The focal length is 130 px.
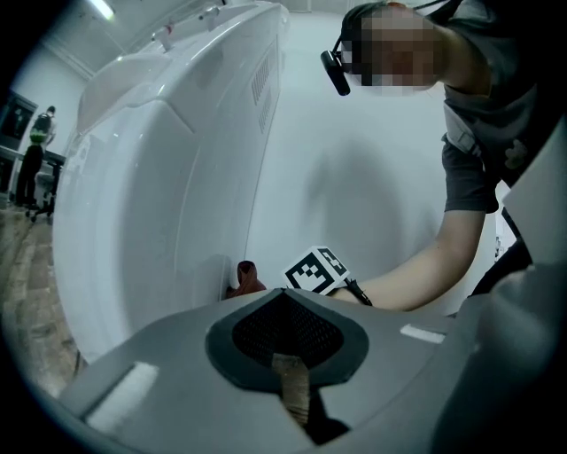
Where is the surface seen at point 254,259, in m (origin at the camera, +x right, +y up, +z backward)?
(-0.071, -0.082, -0.315)

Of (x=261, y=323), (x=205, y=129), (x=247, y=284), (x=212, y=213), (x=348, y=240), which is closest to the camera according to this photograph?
(x=261, y=323)

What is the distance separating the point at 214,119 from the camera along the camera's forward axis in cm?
11.2

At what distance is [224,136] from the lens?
14.2 centimetres

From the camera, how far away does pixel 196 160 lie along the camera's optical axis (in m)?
0.107

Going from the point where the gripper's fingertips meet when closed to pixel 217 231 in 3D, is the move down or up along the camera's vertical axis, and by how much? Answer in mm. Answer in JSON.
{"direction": "up", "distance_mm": 44}

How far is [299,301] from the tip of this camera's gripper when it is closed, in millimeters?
25

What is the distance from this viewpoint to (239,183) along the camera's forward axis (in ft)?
0.735

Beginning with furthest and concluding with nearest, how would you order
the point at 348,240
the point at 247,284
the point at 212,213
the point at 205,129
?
the point at 348,240 → the point at 247,284 → the point at 212,213 → the point at 205,129

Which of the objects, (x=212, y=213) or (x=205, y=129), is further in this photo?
(x=212, y=213)

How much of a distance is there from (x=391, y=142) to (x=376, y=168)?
13.1 centimetres

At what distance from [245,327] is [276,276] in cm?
25.3

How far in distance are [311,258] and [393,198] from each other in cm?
31.1

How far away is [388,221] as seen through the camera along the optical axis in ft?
0.985

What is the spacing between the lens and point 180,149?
8.3 centimetres

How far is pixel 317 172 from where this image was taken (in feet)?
1.061

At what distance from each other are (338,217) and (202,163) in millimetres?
294

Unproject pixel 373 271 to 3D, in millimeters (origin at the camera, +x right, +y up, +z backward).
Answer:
(227, -117, -293)

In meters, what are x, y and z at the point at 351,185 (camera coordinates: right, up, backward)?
(0.173, 0.103, -0.315)

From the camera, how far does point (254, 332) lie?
69mm

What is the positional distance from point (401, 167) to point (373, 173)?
117 mm

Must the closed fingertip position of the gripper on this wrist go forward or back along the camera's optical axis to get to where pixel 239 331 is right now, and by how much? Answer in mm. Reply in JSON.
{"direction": "back", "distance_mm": 52}

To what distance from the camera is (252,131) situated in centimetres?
22.2

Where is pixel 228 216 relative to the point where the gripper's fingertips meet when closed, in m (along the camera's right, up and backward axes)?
(-0.098, 0.068, -0.096)

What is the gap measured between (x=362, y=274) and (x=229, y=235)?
1.038 feet

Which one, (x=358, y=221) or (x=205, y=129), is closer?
(x=205, y=129)

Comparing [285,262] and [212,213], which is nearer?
[212,213]
